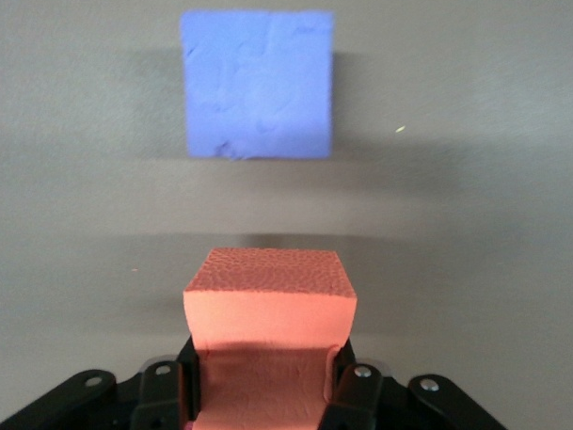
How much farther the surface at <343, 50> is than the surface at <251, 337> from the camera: 74 mm.
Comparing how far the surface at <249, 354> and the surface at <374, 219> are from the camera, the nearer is the surface at <249, 354>.
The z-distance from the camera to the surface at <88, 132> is 211 mm.
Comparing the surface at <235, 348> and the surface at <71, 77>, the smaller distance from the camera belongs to the surface at <235, 348>.
